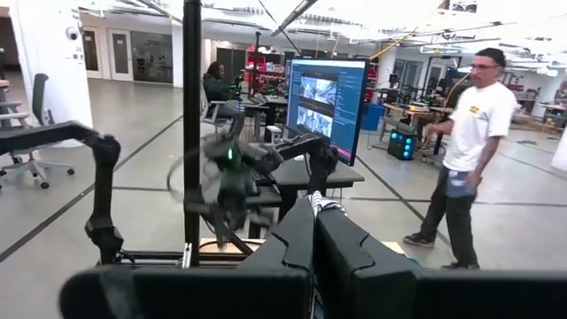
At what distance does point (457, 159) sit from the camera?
2201mm

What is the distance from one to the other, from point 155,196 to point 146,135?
2.278 meters

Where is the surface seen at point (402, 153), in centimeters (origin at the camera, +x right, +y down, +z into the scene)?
(211.6, -13.5, 511.7)

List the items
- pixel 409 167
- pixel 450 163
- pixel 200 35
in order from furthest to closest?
1. pixel 409 167
2. pixel 450 163
3. pixel 200 35

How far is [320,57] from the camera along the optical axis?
138.5 cm

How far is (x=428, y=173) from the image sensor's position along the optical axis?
4600 millimetres

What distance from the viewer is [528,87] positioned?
5222 mm

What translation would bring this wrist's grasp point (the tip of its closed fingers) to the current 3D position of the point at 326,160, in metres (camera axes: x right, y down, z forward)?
(0.114, -0.020, 0.733)

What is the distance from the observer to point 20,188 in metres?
2.986

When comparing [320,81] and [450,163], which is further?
[450,163]

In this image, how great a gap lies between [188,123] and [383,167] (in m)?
4.375

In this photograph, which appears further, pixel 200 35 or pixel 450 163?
pixel 450 163

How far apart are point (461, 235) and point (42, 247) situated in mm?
3246

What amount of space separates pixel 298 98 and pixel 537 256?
108.70 inches

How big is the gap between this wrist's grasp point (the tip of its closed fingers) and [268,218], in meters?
0.522

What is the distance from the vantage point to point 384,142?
6043mm

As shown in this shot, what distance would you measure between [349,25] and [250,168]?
5.546 metres

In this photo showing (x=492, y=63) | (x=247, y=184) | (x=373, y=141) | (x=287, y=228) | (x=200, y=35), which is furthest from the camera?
(x=373, y=141)

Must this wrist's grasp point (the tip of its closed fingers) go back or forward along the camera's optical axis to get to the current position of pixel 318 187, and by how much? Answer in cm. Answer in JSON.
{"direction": "forward", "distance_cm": 78.8}

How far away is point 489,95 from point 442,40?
4.018 metres

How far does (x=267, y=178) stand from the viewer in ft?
4.641

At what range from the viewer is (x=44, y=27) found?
3556 millimetres

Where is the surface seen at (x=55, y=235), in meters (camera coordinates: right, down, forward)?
(-1.887, 0.610, 2.351)

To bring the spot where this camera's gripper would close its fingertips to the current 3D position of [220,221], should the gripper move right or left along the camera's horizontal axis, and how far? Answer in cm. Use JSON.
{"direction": "left", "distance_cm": 14.0}

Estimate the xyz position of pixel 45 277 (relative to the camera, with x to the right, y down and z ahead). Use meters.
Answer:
(-1.609, 0.786, 1.925)

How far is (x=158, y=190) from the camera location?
3.237 metres

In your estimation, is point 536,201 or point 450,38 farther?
point 450,38
